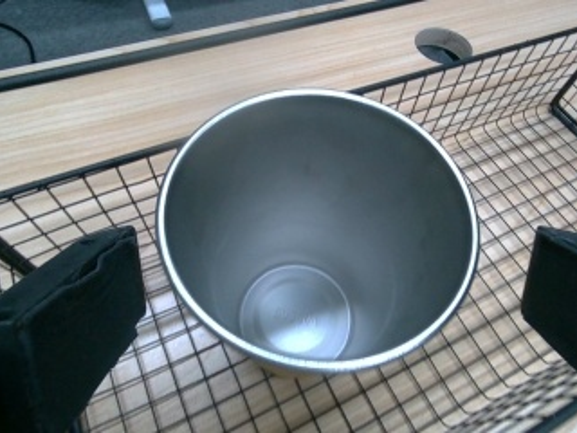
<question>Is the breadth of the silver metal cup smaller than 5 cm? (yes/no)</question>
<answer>No</answer>
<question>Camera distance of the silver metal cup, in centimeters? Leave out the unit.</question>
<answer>18.6</answer>
